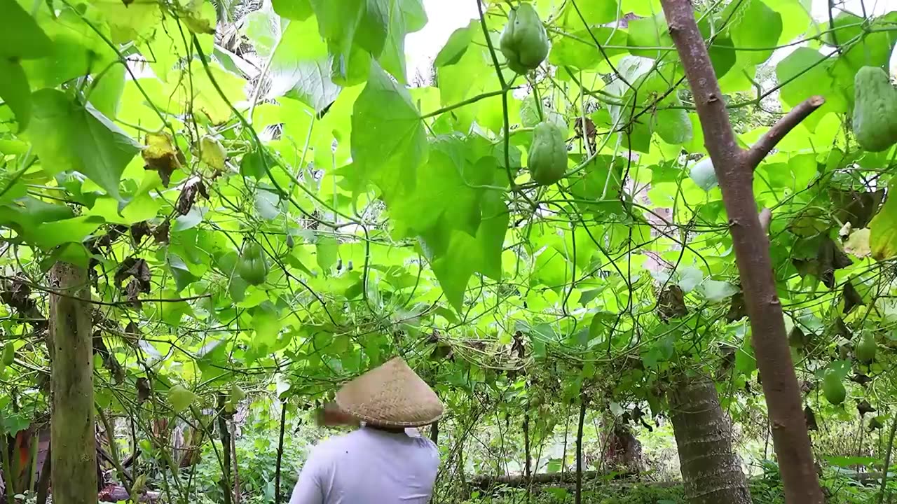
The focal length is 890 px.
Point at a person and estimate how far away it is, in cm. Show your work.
Pixel: (375, 443)
Opposite edges: (329, 502), (422, 380)
Size in the image = sqrt((422 - 329)^2 + (502 - 380)^2) = 153 px
Actual size: about 59.5 cm
Distance from the camera = focal length * actual size / size in the image = 890 * 59.5 / 153 = 346.1 cm
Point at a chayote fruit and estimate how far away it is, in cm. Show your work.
Pixel: (547, 153)
Opposite edges: (545, 185), (548, 122)
Size in the image = sqrt((548 - 545)^2 + (185 - 122)^2) = 63 px
Actual size: about 11.2 cm
Distance from the camera = focal length * actual size / size in the image = 890 * 11.2 / 63 = 158.2 cm
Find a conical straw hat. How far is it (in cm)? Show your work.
Pixel: (390, 397)
Opposite edges: (337, 392), (441, 402)
Size in the image = sqrt((441 - 337)^2 + (402 - 392)^2) = 104 px
Actual size: about 41.3 cm
Distance from the camera = focal length * actual size / size in the image = 890 * 41.3 / 104 = 353.4 cm
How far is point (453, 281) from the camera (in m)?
1.86
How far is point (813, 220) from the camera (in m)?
2.21
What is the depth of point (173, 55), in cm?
180.8
